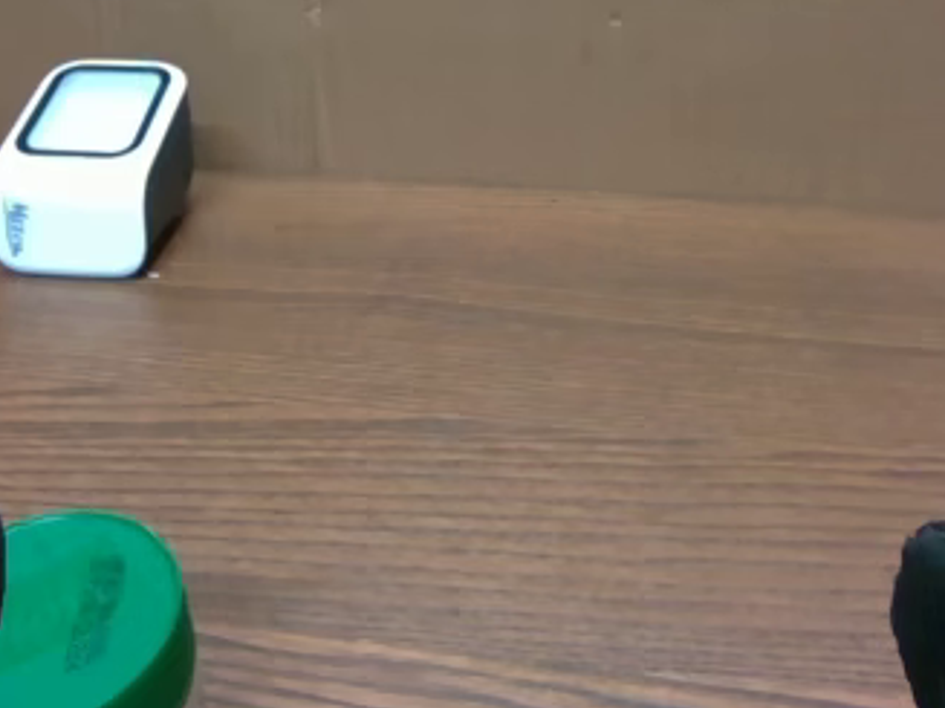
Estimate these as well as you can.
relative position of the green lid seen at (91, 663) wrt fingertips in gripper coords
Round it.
8 cm to the left, then 10 cm down, then 7 cm forward
